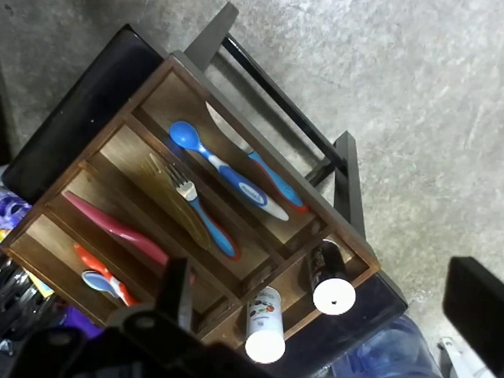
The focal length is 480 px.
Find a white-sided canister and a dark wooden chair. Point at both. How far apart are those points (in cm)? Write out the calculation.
White-sided canister: pixel (264, 324), depth: about 51.0 cm
Dark wooden chair: pixel (81, 116), depth: about 49.8 cm
Offset across the image: about 29.2 cm
Depth offset = 51.0 - 49.8 = 1.2 cm
Straight-line distance = sqrt(offset across the image^2 + depth offset^2) = sqrt(29.2^2 + 1.2^2) = 29.2 cm
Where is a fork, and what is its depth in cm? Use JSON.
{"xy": [214, 228], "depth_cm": 52.4}
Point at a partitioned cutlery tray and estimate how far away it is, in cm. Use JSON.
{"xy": [296, 289], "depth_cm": 55.2}
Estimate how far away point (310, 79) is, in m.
1.133
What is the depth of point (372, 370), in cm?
113.3
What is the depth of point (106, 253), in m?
0.536
